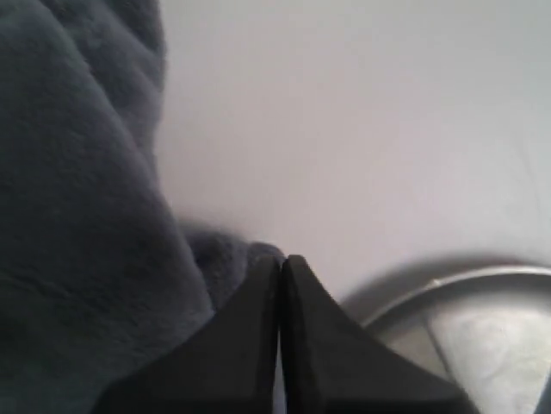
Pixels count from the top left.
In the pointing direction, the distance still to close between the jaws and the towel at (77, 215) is 0.03 meters.
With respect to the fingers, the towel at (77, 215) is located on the left.
